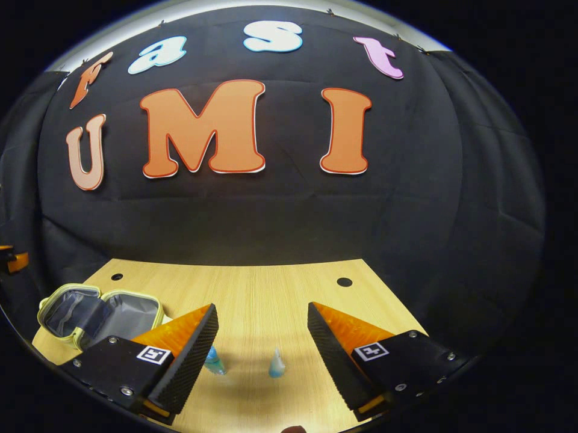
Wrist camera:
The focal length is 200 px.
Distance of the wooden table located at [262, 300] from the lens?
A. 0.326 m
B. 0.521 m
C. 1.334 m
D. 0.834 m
B.
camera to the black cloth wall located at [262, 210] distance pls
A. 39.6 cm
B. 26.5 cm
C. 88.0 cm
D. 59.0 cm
D.
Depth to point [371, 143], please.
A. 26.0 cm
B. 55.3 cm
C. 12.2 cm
B.
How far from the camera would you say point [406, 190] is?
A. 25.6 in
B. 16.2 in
A.
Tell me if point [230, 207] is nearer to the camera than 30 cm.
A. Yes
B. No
B.
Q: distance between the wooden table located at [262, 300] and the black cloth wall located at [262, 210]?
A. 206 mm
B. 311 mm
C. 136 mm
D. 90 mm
B.
